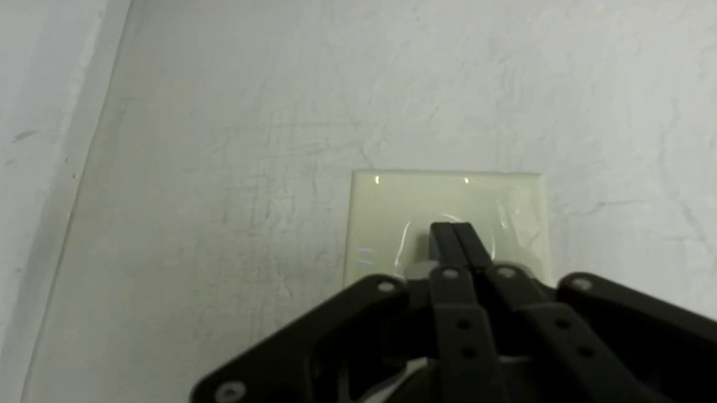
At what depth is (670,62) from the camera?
0.196 metres

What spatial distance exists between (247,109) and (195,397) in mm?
154

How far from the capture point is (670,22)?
0.201 metres

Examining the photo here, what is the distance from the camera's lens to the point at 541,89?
200mm

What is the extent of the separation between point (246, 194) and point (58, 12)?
13.7 centimetres

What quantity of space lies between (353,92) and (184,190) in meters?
0.087

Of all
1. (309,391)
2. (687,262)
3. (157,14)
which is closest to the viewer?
(309,391)

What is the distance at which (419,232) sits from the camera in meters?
0.187

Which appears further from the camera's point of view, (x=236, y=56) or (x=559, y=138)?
(x=236, y=56)

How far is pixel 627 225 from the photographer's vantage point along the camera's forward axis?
180mm

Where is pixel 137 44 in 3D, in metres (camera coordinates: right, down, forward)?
(-0.111, -0.079, 0.235)

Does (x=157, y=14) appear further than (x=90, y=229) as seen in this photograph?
Yes

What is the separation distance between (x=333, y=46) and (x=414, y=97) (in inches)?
1.85

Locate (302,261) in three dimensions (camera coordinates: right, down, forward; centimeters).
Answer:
(-2.3, 2.4, 19.0)

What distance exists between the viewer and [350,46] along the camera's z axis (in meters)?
0.217

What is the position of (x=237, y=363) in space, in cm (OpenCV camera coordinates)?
(-2.4, 3.2, 9.3)

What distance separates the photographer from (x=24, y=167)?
8.00 inches

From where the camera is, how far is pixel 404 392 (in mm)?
88

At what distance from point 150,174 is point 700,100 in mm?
240

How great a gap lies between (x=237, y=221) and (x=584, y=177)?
146mm

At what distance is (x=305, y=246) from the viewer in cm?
19.2

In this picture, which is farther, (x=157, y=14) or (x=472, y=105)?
(x=157, y=14)

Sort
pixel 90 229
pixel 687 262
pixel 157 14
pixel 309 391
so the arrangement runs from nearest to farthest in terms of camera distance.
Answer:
pixel 309 391, pixel 687 262, pixel 90 229, pixel 157 14
